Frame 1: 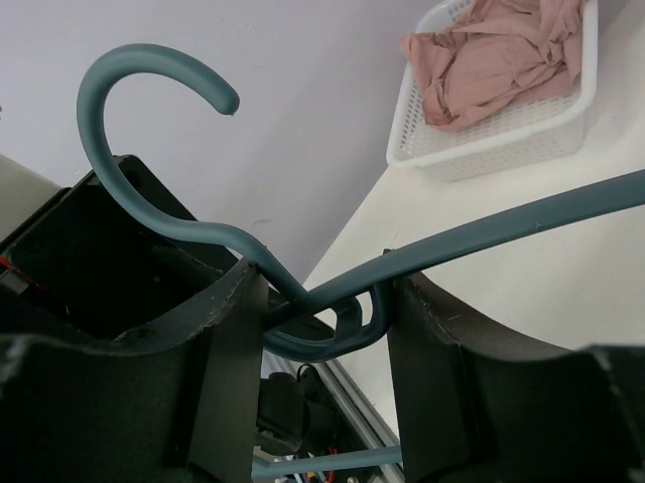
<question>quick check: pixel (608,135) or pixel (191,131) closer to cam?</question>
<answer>pixel (608,135)</answer>
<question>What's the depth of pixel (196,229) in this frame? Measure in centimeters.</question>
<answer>around 13.2 centimeters</answer>
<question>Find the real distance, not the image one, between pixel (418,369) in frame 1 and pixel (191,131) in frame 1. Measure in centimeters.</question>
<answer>around 58.7 centimeters</answer>
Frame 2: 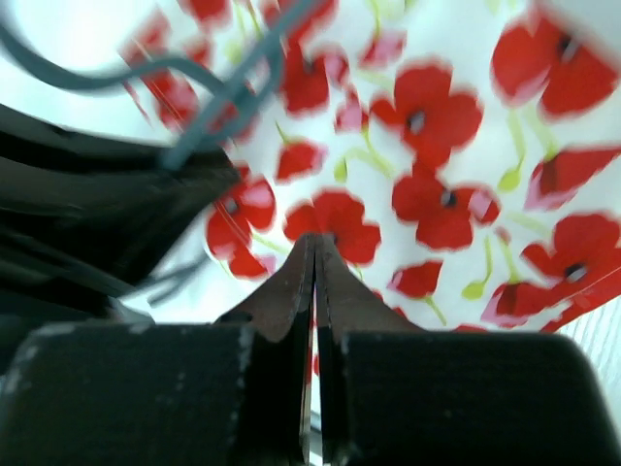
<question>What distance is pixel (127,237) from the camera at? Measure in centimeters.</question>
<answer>around 16.0 centimeters</answer>
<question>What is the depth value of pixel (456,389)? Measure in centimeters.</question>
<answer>around 4.0 centimeters</answer>
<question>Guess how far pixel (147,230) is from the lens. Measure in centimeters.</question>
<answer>around 16.9 centimeters</answer>
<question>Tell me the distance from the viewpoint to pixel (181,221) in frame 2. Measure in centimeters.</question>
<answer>around 18.5 centimeters</answer>
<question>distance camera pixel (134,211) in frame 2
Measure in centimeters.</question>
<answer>around 16.0 centimeters</answer>
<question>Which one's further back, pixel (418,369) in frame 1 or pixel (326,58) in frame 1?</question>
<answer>pixel (326,58) in frame 1</answer>
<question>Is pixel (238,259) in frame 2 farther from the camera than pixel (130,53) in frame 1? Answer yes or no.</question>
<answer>yes</answer>
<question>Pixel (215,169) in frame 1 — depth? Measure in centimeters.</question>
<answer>around 63.9 centimeters</answer>
